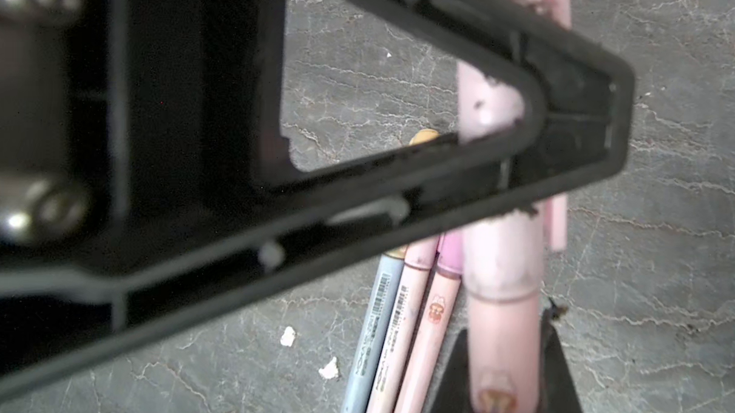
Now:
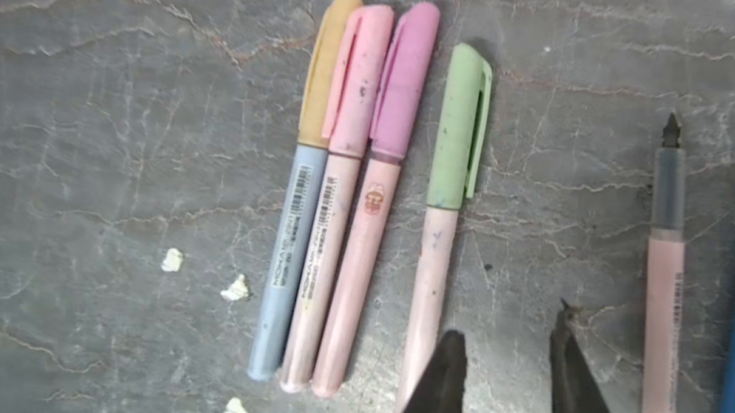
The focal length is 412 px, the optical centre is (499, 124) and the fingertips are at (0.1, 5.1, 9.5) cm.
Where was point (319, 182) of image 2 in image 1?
[395, 288]
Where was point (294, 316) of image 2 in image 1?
[369, 404]
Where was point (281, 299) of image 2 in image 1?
[360, 387]
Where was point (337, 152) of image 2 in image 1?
[411, 264]
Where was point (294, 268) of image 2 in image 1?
[372, 361]
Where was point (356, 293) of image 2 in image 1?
[418, 393]
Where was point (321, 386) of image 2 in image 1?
out of view
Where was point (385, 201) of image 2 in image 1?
[445, 311]
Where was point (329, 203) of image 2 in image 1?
[402, 308]
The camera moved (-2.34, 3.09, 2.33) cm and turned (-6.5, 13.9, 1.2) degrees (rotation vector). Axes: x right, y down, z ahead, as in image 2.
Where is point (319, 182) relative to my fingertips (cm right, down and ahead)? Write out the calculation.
Same point in image 1: (395, 288)
Lens distortion: small, but non-square pixels can throw off triangulation
Depth by eye ≈ 15.8 cm
Right of the camera = (x - centre x) * depth / focal length = (319 - 499) * 15.8 / 412 = -6.9 cm
Down from the camera = (y - centre y) * depth / focal length = (182 - 124) * 15.8 / 412 = 2.2 cm
Offset = (right, down, depth) - fingertips = (-6.9, 2.2, 15.8) - (0.1, 5.1, 9.5) = (-7.0, -2.9, 6.3) cm
Would the fingertips close on that exact spot? no
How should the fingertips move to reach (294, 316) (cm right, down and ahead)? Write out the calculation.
Same point in image 1: (369, 404)
Lens distortion: small, but non-square pixels can throw off triangulation
Depth by eye ≈ 15.1 cm
Right of the camera ≈ -7.6 cm
Down from the camera ≈ 6.6 cm
Offset = (right, down, depth) - fingertips = (-7.6, 6.6, 15.1) - (0.1, 5.1, 9.5) = (-7.7, 1.5, 5.6) cm
Would the fingertips close on that exact spot? no
